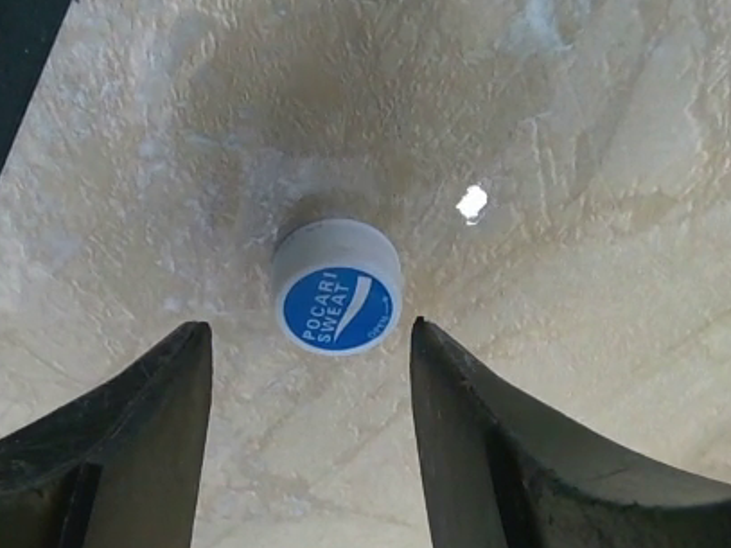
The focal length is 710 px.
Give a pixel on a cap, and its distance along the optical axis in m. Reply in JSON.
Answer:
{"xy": [338, 290], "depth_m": 0.153}

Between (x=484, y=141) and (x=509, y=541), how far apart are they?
9.6cm

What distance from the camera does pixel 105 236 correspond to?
6.33 inches

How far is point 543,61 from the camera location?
0.469 ft

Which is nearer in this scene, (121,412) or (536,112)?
(121,412)

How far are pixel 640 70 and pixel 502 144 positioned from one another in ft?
0.10

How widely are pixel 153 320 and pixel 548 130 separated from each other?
10.5cm

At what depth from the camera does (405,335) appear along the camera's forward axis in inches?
7.33

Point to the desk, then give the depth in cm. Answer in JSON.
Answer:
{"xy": [622, 76], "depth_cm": 14.6}

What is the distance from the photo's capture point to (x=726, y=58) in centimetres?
14.6

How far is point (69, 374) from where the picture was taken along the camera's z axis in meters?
0.19

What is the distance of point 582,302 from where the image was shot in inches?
7.22

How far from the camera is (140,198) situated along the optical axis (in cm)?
15.5

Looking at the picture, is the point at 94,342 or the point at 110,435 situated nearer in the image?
the point at 110,435

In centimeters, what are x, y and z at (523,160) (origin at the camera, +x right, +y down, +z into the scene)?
(3.4, -2.5, 15.7)

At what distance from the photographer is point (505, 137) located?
0.502ft

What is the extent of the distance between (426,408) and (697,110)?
0.09 metres

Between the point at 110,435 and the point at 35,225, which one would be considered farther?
the point at 35,225

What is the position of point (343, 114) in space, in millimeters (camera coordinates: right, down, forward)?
(-5, -33, 147)
